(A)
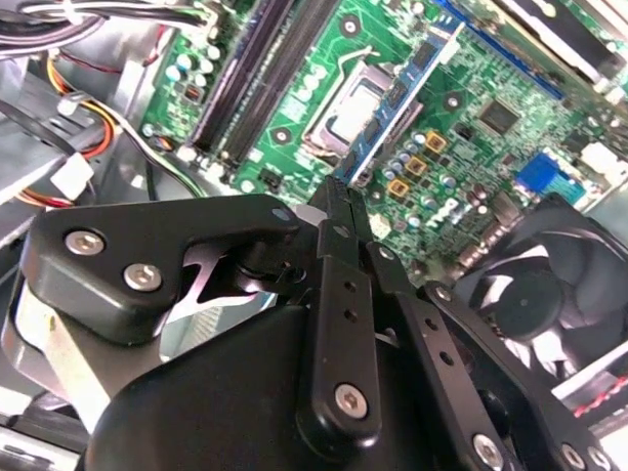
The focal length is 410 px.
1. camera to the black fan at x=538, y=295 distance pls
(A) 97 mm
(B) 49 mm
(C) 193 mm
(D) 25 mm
(C) 193 mm
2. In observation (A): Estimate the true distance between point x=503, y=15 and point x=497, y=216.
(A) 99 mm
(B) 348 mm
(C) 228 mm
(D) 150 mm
(D) 150 mm
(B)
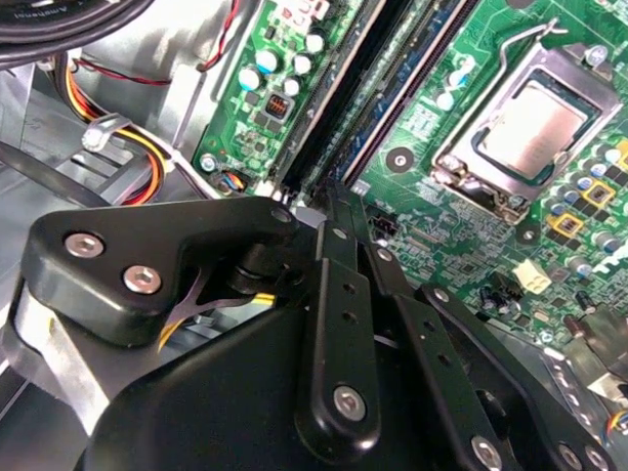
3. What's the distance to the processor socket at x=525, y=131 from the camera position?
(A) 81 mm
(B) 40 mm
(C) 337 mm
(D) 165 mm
(D) 165 mm
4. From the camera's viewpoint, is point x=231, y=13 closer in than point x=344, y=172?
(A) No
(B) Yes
(B) Yes
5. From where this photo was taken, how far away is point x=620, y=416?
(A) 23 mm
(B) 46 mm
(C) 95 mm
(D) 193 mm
(D) 193 mm
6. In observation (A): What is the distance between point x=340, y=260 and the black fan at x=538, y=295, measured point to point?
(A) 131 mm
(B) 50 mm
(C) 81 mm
(A) 131 mm
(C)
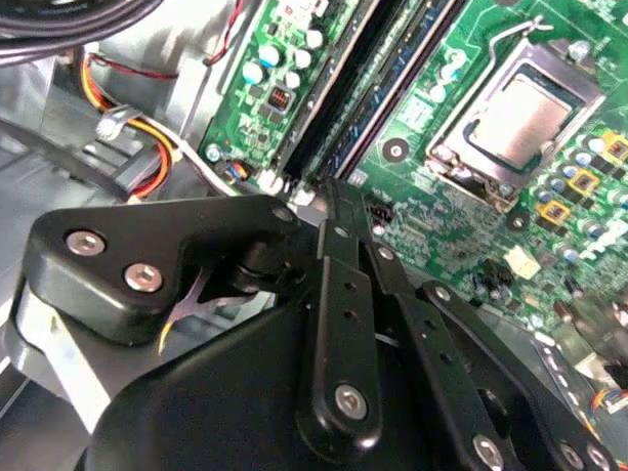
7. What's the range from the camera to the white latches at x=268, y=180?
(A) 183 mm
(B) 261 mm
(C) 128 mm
(A) 183 mm
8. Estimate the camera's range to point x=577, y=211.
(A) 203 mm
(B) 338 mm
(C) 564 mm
(A) 203 mm
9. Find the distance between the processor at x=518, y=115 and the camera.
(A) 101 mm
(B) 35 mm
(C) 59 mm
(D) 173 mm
(D) 173 mm
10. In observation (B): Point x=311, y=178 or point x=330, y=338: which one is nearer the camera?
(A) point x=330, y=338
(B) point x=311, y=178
(A) point x=330, y=338
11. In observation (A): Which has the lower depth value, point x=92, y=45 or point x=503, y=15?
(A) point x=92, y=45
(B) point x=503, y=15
(B) point x=503, y=15
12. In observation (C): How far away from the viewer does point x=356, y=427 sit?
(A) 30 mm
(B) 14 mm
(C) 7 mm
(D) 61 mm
(D) 61 mm
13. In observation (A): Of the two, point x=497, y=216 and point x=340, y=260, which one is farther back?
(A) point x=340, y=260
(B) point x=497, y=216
(B) point x=497, y=216
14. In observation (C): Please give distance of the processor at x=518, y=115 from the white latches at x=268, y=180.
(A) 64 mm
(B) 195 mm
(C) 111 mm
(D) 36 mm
(C) 111 mm
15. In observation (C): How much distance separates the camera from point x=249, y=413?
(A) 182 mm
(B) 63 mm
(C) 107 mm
(B) 63 mm
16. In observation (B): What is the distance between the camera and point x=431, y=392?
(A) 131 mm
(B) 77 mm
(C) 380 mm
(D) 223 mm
(B) 77 mm
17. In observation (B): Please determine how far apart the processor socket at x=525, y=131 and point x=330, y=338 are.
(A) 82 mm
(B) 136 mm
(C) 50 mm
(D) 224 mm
(B) 136 mm
